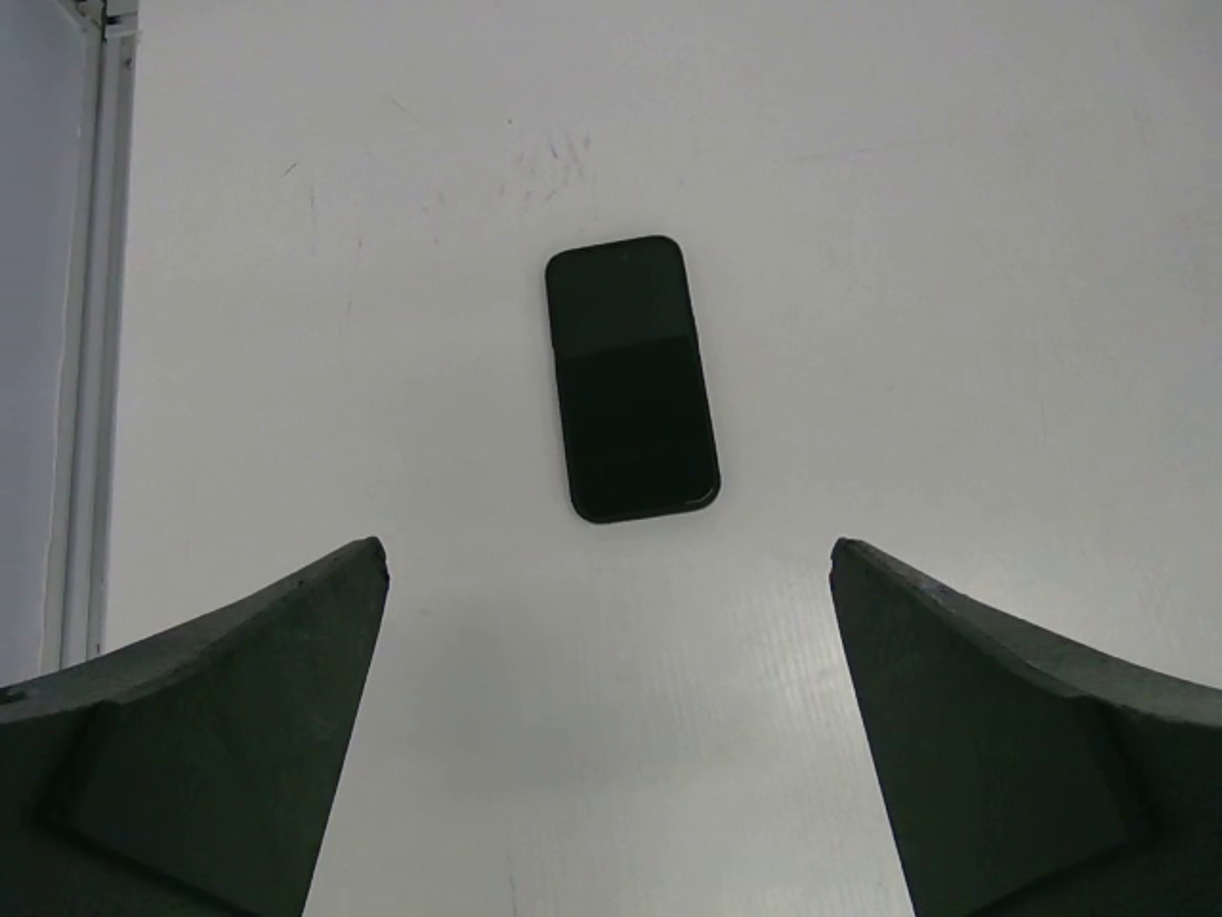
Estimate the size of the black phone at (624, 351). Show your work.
Physical span ≈ 15.1 cm
Edges: (608, 242), (649, 516)
Span in the image = √((649 − 608)² + (516 − 242)²) = 277 px
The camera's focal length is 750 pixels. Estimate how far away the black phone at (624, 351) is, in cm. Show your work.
Distance = focal length × physical span ÷ span in the image = 750 × 15.1 ÷ 277 = 40.9 cm
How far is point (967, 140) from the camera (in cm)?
41.3
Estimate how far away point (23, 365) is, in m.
0.460
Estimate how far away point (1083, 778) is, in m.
0.069
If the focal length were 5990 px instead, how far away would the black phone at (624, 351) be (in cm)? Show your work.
Distance = focal length × physical span ÷ span in the image = 5990 × 15.1 ÷ 277 = 326.5 cm
